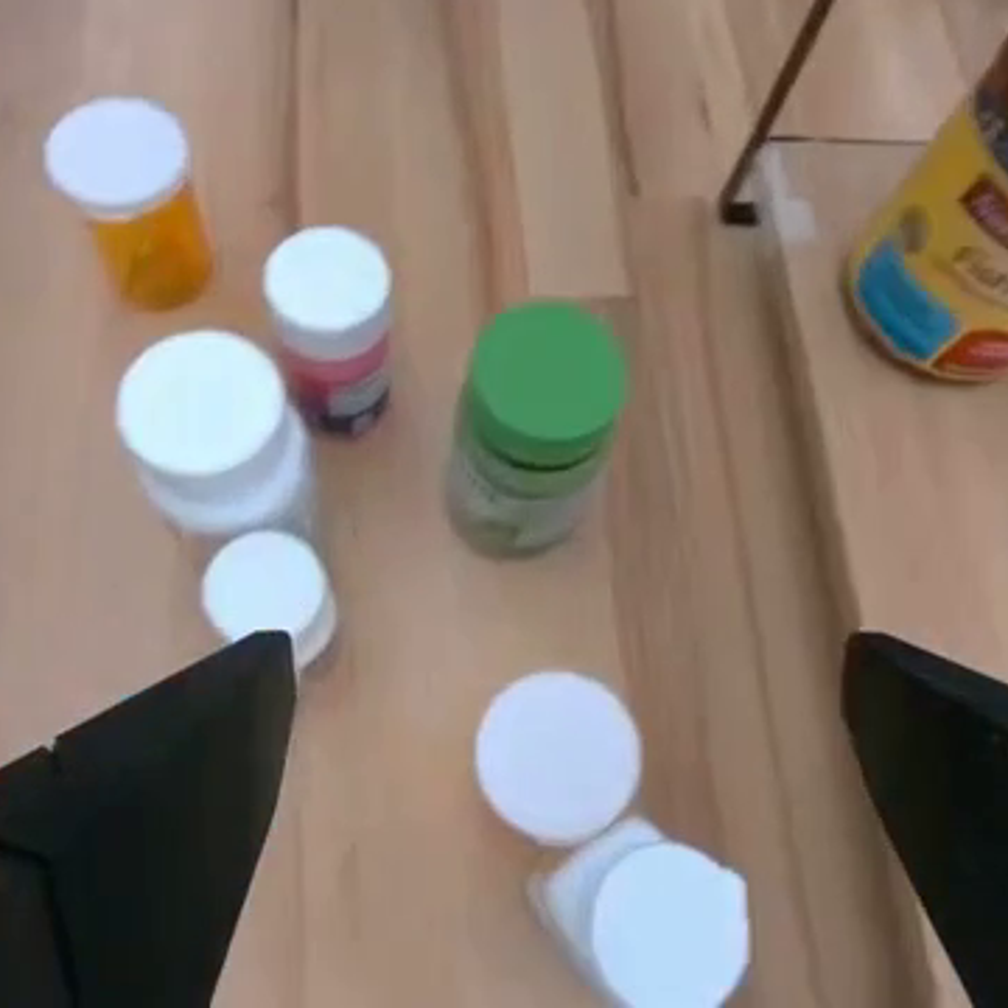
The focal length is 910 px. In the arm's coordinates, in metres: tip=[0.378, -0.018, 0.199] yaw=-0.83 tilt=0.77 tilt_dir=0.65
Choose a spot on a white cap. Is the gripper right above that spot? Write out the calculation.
White cap: pixel (561, 732)
Where the gripper would land: (492, 795)
Offset right in the image ~ 0.018 m
Offset up in the image ~ 0.017 m
Image right, in the arm's axes = (cos(yaw), sin(yaw)) = (cos(-0.83), sin(-0.83)) = (0.675, -0.738)
Image up, in the arm's axes = (-sin(yaw), cos(yaw)) = (0.738, 0.675)
Move = offset right * image right + offset up * image up = 0.018 * (0.675, -0.738) + 0.017 * (0.738, 0.675) = (0.025, -0.002) m
Goal = tip + move = (0.378, -0.018) + (0.025, -0.002) = (0.403, -0.020) m
Distance to move = sqrt(0.025**2 + (-0.002)**2) = 0.025 m
Lined up (within 0.02 m)? 0.025 >= 0.02, so no
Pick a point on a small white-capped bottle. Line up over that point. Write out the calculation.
Small white-capped bottle: pixel (205, 418)
Where the gripper would land: (492, 795)
Offset right in the image ~ -0.078 m
Offset up in the image ~ 0.090 m
Image right, in the arm's axes = (cos(yaw), sin(yaw)) = (cos(-0.83), sin(-0.83)) = (0.675, -0.738)
Image up, in the arm's axes = (-sin(yaw), cos(yaw)) = (0.738, 0.675)
Move = offset right * image right + offset up * image up = -0.078 * (0.675, -0.738) + 0.090 * (0.738, 0.675) = (0.014, 0.118) m
Goal = tip + move = (0.378, -0.018) + (0.014, 0.118) = (0.392, 0.100) m
Distance to move = sqrt(0.014**2 + 0.118**2) = 0.119 m
Already lined up (within 0.02 m)? 0.119 >= 0.02, so no
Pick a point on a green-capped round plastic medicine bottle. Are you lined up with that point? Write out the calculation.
Green-capped round plastic medicine bottle: pixel (541, 404)
Where the gripper would land: (492, 795)
Offset right in the image ~ 0.010 m
Offset up in the image ~ 0.099 m
Image right, in the arm's axes = (cos(yaw), sin(yaw)) = (cos(-0.83), sin(-0.83)) = (0.675, -0.738)
Image up, in the arm's axes = (-sin(yaw), cos(yaw)) = (0.738, 0.675)
Move = offset right * image right + offset up * image up = 0.010 * (0.675, -0.738) + 0.099 * (0.738, 0.675) = (0.080, 0.059) m
Goal = tip + move = (0.378, -0.018) + (0.080, 0.059) = (0.458, 0.041) m
Distance to move = sqrt(0.080**2 + 0.059**2) = 0.099 m
Lined up (within 0.02 m)? 0.099 >= 0.02, so no
